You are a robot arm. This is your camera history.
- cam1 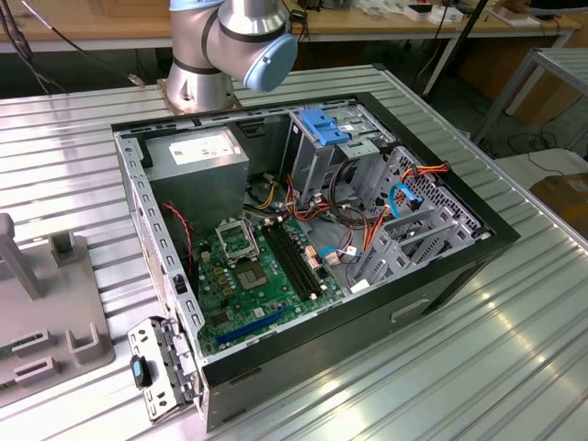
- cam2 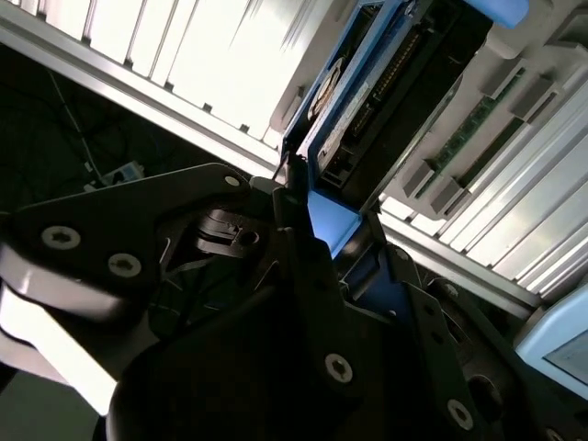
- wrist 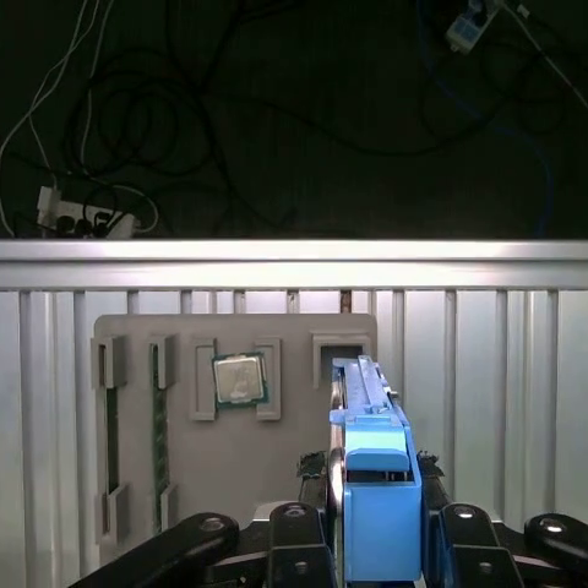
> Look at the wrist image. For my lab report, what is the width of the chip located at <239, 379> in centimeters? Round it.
4 cm
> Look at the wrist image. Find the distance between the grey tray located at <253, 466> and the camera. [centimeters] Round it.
36 cm
